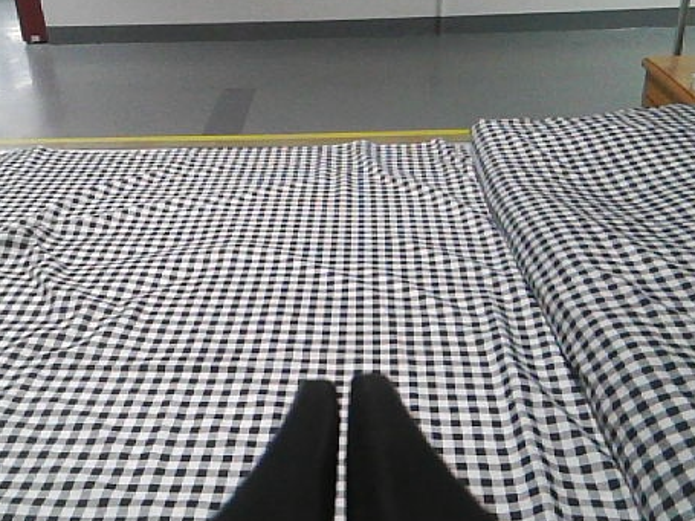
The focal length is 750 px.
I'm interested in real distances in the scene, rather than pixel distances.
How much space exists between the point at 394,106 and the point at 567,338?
2.599 meters

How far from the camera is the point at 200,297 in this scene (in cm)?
101.9

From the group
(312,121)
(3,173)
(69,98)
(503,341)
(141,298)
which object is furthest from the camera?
(69,98)

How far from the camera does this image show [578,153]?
126.7 centimetres

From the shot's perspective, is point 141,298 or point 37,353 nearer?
point 37,353

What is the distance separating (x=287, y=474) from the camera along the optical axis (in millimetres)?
88

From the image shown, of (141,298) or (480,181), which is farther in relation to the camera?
(480,181)

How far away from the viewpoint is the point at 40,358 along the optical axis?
909 millimetres

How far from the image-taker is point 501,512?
0.678 m

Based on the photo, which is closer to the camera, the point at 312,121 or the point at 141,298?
the point at 141,298

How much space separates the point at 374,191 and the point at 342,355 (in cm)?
48.2

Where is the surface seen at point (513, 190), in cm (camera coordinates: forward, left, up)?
(118.0, -26.0, 11.0)

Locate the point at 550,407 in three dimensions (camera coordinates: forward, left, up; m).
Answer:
(0.794, -0.210, -0.152)

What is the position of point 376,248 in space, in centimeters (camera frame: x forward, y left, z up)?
(113.2, -4.4, 1.8)

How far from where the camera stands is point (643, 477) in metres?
0.664

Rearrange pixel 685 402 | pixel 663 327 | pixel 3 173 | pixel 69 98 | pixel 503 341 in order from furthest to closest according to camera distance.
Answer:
pixel 69 98
pixel 3 173
pixel 503 341
pixel 663 327
pixel 685 402

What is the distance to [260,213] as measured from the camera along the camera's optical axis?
125.3cm

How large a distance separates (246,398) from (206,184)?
63.0 centimetres

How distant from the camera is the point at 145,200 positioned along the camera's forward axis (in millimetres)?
1309

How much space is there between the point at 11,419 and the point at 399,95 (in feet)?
9.459

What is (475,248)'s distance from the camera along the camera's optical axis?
3.679 feet

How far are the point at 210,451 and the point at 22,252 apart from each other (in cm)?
55.5

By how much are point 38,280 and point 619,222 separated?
2.651ft
